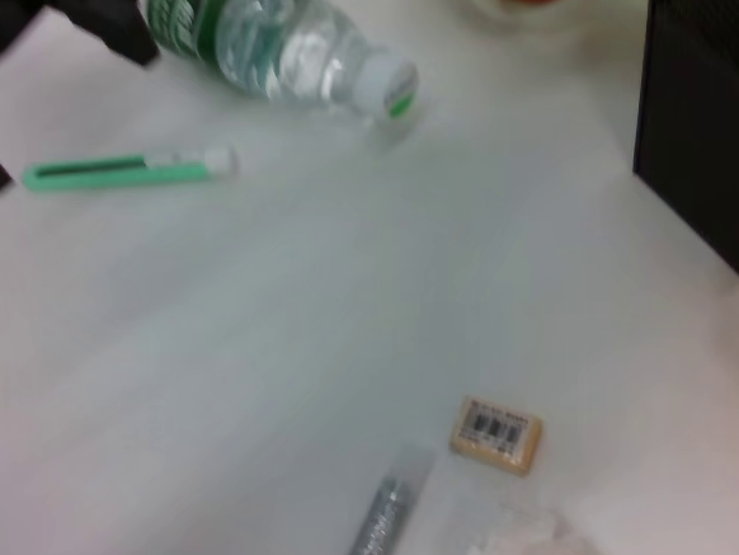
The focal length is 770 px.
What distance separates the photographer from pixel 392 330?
350 mm

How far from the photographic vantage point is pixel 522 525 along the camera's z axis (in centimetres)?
29.7

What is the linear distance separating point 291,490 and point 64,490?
4.26 inches

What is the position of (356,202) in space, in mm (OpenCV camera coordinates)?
(-7, -38, 389)

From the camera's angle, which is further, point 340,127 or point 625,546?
point 340,127

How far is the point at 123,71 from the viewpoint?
47.5 cm

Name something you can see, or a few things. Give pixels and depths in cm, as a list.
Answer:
- bottle (267, 46): 38.7 cm
- art knife (126, 172): 41.5 cm

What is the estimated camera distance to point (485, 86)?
405mm

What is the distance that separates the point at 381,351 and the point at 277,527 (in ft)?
0.285

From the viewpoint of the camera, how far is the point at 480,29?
0.425 meters

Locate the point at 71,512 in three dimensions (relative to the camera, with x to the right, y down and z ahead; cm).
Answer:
(-13.2, 10.5, 34.5)

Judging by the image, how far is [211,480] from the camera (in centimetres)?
33.7

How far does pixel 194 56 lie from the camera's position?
425 mm

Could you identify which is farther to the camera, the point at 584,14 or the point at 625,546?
the point at 584,14

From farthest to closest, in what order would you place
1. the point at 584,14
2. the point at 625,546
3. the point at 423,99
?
the point at 423,99 > the point at 584,14 > the point at 625,546

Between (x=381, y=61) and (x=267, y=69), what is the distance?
0.063 meters

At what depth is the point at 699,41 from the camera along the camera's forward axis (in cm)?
25.3

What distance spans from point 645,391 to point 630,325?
30mm
